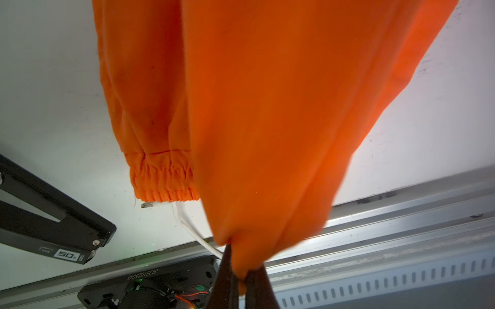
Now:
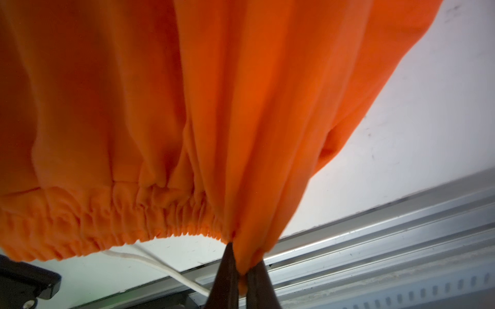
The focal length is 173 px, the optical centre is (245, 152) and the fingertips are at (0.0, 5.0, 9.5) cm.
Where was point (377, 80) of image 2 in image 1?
[379, 110]
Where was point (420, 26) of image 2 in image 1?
[406, 78]
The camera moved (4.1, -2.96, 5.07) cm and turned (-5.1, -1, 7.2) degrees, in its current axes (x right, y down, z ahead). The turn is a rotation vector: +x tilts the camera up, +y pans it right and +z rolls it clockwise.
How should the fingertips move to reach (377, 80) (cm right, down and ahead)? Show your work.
In image 1: (379, 110)
Lens distortion: small
Corrected for the turn = (379, 110) rotated by (5.1, 1, -7.2) degrees = (381, 75)
Shift in y = 75 - 80 = -5 px, too small to triangulate
Depth ≈ 8.8 cm
Right of the camera ≈ 6.7 cm
Down from the camera ≈ -3.5 cm
Offset = (right, down, depth) - fingertips = (6.7, -3.5, 8.8) - (0.0, 5.0, 9.5) = (6.7, -8.5, -0.7) cm
Would closing now pinch that exact spot? no
